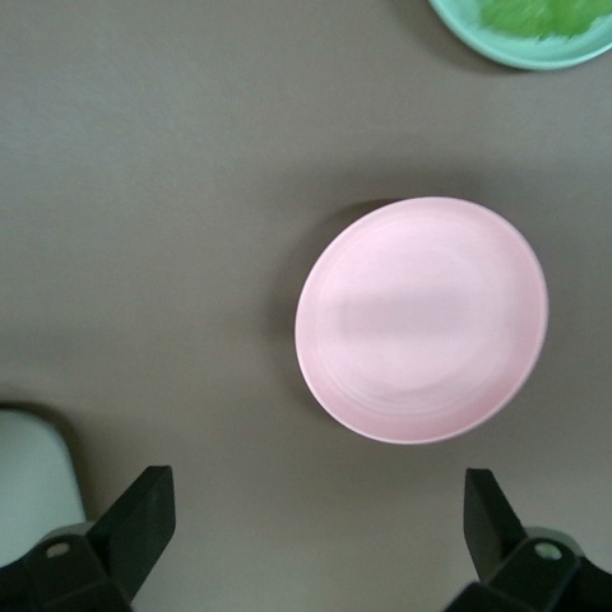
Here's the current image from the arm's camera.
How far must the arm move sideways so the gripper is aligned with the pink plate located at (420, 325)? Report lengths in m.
right by 0.067 m
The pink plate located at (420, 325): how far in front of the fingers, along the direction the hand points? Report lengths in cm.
24.1 cm
